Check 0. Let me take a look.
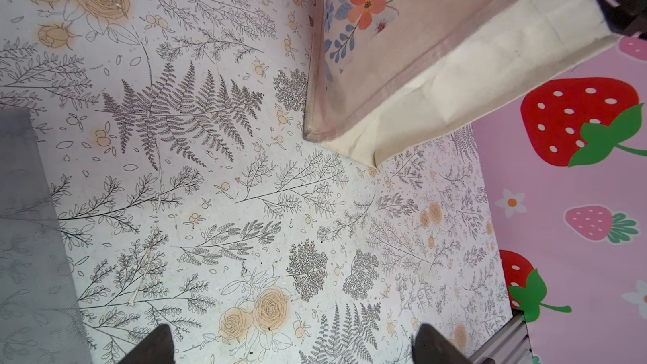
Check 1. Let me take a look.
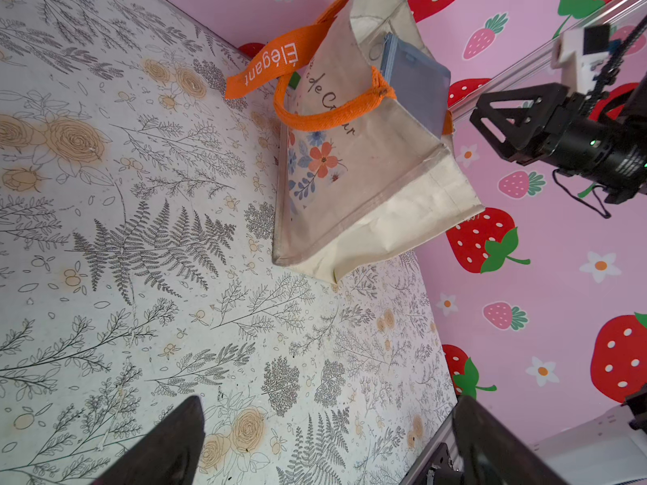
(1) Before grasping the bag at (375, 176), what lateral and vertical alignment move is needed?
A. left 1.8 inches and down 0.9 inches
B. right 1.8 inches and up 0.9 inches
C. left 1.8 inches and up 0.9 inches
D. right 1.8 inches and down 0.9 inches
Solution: B. right 1.8 inches and up 0.9 inches
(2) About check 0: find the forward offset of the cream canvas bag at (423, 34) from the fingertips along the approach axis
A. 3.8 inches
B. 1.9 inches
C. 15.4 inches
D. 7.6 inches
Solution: D. 7.6 inches
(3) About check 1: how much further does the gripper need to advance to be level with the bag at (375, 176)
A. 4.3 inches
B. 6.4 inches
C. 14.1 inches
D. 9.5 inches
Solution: D. 9.5 inches
